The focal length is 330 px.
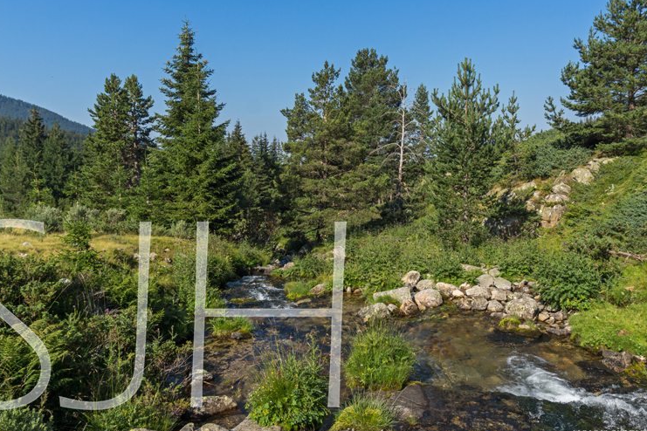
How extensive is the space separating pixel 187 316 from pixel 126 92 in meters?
32.6

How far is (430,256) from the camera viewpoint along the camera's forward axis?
16121 millimetres

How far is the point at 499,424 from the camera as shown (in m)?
5.82

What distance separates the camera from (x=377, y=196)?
2397 centimetres

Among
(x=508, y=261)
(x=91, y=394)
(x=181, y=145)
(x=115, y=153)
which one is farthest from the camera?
(x=115, y=153)

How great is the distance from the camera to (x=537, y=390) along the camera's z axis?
270 inches

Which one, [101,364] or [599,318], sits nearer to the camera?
[101,364]

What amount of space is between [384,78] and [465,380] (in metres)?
31.2

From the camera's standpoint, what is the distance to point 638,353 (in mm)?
7486

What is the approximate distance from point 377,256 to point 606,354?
9850 mm

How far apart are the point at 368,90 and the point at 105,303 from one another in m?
30.7

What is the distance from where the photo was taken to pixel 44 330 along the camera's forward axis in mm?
5195

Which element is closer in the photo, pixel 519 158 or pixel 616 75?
pixel 616 75

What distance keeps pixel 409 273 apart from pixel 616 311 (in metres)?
7.55

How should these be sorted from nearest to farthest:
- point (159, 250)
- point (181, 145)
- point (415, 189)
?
point (159, 250) → point (181, 145) → point (415, 189)

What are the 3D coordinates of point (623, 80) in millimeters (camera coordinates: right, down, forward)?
(17418, -7808, 17658)

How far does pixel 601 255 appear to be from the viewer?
11.0 metres

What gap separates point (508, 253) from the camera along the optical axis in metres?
14.4

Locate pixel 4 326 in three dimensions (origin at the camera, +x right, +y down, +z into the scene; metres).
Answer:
(-4.64, 1.63, 5.30)

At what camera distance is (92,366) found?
231 inches

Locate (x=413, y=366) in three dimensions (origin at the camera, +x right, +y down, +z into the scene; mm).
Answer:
(2264, 3725, 8143)

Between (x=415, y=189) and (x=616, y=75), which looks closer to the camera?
(x=616, y=75)

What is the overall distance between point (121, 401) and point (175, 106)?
25.4 meters
